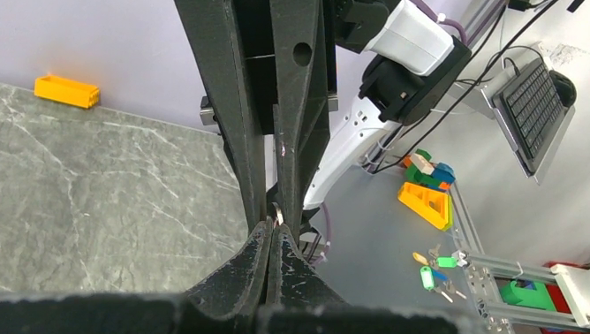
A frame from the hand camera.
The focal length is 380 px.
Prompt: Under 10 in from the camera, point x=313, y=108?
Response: yep

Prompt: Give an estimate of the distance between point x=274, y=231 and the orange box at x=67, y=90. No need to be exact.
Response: 31 in

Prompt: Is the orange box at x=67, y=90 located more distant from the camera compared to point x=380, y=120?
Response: yep

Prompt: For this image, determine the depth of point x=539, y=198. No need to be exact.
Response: 55 in

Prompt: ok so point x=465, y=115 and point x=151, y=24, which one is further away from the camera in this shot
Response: point x=465, y=115

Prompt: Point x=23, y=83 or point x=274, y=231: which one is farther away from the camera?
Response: point x=23, y=83

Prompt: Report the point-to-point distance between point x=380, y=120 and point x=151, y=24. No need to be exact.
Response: 18 in

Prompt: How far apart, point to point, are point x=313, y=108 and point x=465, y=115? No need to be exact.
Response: 41 in

